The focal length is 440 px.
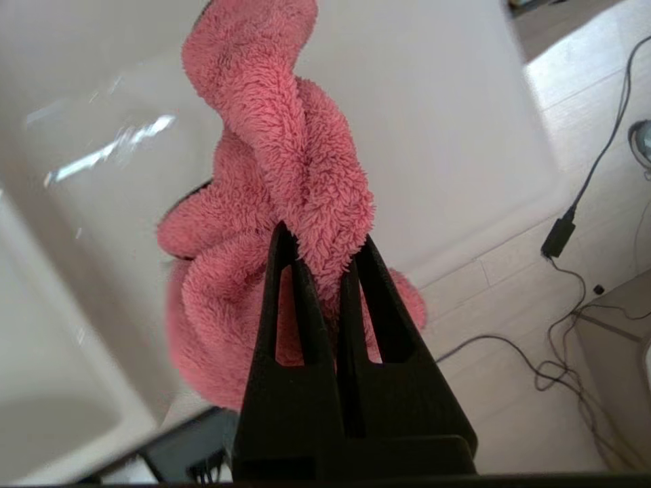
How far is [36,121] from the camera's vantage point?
29.7 cm

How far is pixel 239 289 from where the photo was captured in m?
0.13

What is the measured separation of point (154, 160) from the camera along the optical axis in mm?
321

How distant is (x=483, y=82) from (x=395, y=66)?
0.08 meters

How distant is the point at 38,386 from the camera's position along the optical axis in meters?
0.36

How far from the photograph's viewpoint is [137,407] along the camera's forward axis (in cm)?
29.3

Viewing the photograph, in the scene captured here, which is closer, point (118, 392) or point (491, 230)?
point (118, 392)

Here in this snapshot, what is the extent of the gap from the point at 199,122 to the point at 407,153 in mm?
167

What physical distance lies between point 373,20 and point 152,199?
0.711 feet

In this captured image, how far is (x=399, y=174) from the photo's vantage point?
362mm

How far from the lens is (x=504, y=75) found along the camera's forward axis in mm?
369

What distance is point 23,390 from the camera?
36.2 cm

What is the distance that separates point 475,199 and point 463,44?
125 mm

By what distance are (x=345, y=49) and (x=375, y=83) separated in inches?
1.36

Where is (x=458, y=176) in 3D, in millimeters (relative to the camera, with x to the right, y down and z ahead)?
(110, -56, 375)

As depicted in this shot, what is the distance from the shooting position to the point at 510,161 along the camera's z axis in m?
0.38

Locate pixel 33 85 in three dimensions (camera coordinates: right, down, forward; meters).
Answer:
(-0.207, -0.113, 0.292)

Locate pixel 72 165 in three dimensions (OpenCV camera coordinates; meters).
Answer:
(-0.187, -0.059, 0.308)

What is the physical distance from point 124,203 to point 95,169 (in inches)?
1.27
